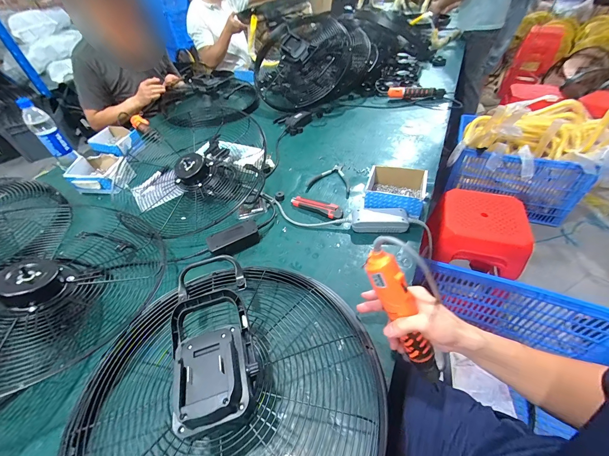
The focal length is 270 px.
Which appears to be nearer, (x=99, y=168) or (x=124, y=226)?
(x=124, y=226)

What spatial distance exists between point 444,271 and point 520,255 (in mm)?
223

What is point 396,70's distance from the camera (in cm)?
131.0

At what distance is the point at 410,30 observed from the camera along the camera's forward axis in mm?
1312

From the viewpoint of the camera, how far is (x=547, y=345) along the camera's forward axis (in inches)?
36.71

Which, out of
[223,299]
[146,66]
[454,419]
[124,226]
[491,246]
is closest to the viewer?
[223,299]

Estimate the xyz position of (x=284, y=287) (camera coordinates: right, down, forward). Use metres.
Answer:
(-0.040, 0.119, 0.531)

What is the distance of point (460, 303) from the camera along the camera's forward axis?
1017 millimetres

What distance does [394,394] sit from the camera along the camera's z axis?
526 millimetres

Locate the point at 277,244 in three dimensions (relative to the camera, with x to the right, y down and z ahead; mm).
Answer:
(-64, 39, 627)

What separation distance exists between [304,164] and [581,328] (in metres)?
1.005

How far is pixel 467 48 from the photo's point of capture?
5.052 feet

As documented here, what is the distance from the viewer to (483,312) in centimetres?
99.3

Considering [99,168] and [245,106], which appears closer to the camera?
[99,168]

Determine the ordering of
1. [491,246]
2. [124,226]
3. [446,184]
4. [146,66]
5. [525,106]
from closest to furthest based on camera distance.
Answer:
[124,226] → [491,246] → [525,106] → [146,66] → [446,184]

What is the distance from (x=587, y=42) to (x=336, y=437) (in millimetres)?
2862

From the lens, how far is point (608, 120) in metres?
1.141

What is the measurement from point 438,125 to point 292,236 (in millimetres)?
664

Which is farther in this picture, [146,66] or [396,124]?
[146,66]

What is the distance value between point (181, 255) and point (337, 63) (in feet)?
3.125

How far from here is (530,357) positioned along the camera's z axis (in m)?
0.352

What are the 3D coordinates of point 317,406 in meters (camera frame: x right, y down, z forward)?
(0.019, 0.265, 0.394)

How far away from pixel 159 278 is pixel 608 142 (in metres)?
1.716
